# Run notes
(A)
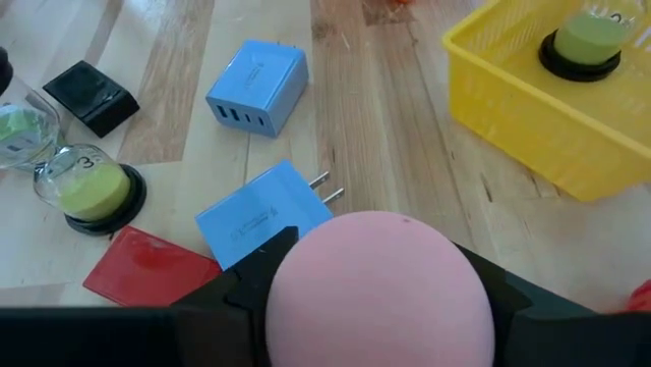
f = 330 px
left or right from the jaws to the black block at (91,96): left
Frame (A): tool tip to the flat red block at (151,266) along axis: 39 millimeters
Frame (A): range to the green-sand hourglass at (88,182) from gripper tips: 151 millimeters
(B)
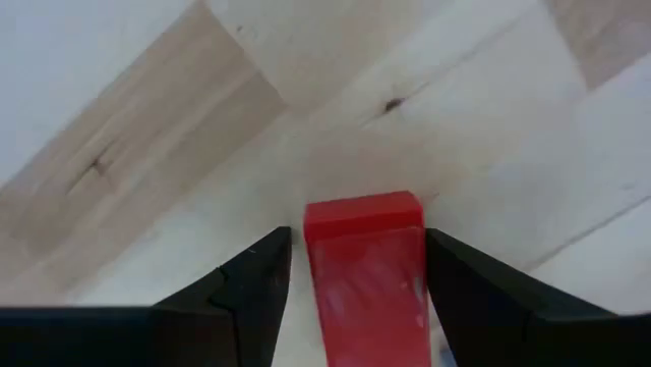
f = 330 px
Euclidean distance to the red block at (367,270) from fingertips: 15 millimeters
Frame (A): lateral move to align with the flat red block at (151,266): left: 96 millimeters
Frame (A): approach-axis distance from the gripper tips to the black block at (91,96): 136 millimeters
